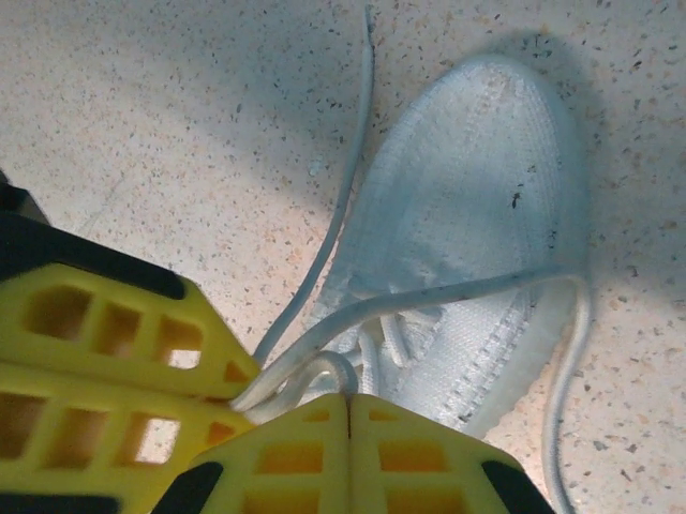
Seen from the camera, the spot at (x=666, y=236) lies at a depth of 14.5 centimeters.
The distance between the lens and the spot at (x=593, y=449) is 15.4 centimeters.
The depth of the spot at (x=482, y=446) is 6.8 centimeters.
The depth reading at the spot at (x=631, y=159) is 15.0 centimeters.
